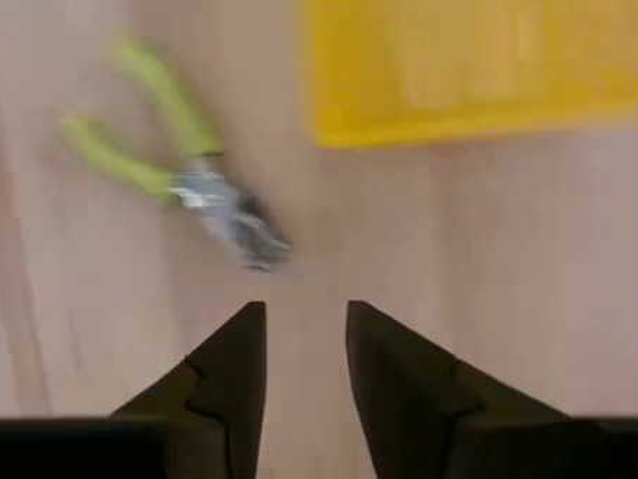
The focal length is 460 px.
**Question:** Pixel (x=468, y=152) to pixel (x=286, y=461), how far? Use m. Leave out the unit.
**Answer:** 0.188

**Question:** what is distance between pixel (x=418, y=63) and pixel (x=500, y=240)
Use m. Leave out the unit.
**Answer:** 0.089

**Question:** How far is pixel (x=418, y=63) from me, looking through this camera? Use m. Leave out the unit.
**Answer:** 0.212

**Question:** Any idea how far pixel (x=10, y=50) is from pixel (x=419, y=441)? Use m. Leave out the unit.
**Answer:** 0.288

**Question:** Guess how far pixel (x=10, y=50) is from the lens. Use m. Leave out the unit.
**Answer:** 0.241

